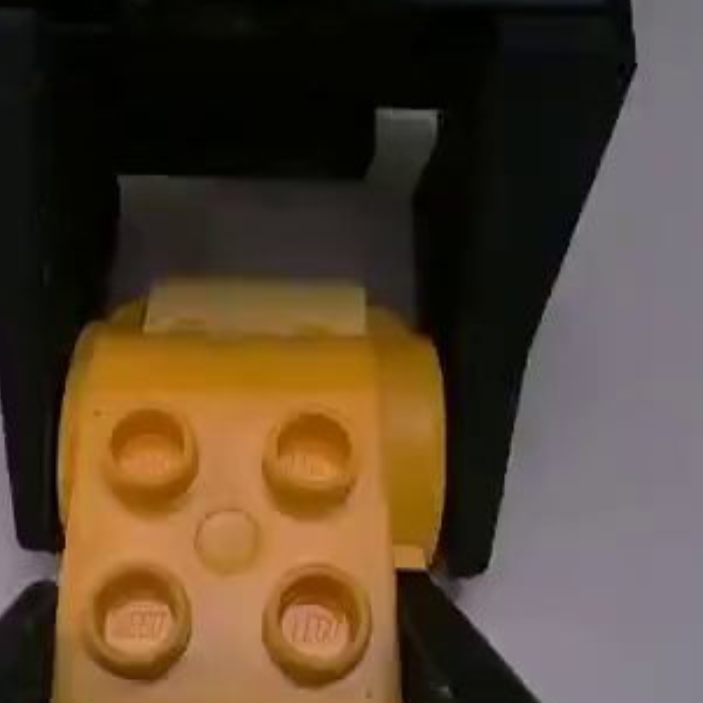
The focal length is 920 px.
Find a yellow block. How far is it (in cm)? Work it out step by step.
Pixel: (255, 433)
Opposite edges: (64, 561), (393, 578)
Size in the image = √((393 − 64)² + (578 − 561)²) = 329 px
True size ≈ 3.1 cm
Depth = focal length × true size / size in the image = 920 × 3.1 / 329 = 8.7 cm
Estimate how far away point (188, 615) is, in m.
0.082
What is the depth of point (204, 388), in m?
0.096
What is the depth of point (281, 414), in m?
0.094
